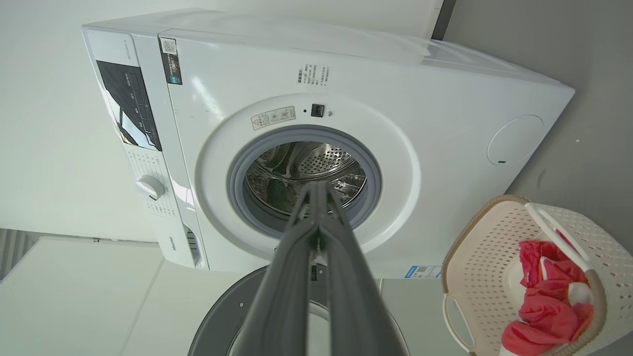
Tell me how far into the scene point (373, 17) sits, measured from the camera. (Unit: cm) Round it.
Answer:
84
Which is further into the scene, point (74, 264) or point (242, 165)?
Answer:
point (74, 264)
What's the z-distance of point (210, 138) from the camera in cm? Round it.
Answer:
45
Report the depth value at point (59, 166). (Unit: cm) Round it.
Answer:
126
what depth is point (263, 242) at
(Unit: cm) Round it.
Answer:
66
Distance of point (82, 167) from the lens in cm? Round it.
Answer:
127
